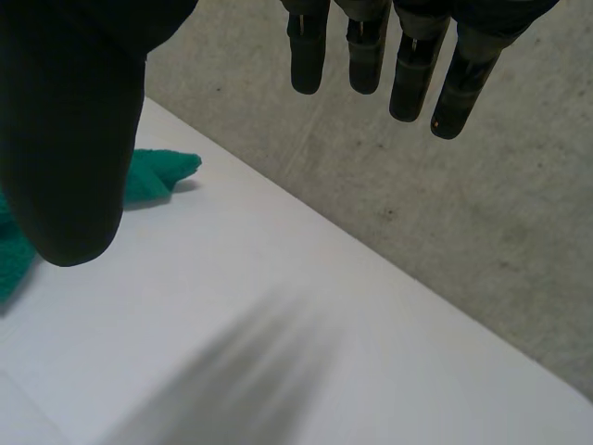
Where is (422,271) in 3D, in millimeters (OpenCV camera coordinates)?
(230, 93, 652)

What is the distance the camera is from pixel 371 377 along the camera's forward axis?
390 mm

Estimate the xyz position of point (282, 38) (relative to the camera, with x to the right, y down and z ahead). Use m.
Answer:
(-0.020, -0.334, 0.671)

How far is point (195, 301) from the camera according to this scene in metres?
0.362

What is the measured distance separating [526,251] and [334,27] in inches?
19.28

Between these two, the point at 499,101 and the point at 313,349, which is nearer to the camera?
the point at 313,349

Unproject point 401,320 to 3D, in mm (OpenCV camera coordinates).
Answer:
(153, 142, 513)

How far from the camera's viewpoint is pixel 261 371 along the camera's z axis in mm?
335

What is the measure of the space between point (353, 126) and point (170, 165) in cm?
32.7

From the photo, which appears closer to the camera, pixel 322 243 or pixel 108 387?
pixel 108 387

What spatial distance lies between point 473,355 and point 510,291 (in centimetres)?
14.5

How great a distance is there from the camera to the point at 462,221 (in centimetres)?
60.7

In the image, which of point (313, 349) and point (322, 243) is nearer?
point (313, 349)

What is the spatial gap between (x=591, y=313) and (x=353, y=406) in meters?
0.454

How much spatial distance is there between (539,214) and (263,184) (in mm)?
465

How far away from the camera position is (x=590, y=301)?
0.554 meters

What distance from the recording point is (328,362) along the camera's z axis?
1.243 ft

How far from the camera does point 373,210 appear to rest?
0.667 metres

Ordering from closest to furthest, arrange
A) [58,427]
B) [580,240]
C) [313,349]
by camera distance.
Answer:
[58,427], [313,349], [580,240]

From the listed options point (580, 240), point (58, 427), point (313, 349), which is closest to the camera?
point (58, 427)

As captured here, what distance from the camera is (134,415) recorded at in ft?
0.848

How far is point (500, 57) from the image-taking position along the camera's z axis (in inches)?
21.13
